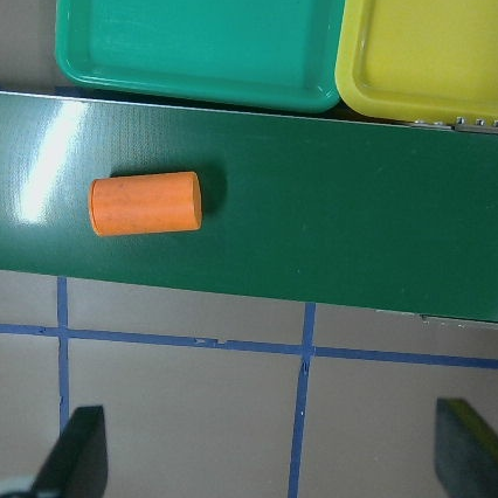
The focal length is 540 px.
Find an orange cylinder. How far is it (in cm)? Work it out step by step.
Position in the image: (158, 201)
Opposite edges: (89, 208), (200, 200)
Span in the image = √((200 − 89)² + (208 − 200)²) = 111 px
True span ≈ 8.6 cm
Depth = focal length × true span / span in the image = 540 × 8.6 / 111 = 41.8 cm
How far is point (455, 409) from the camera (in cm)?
13.6
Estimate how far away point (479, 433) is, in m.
0.12
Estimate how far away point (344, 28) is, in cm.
44.4
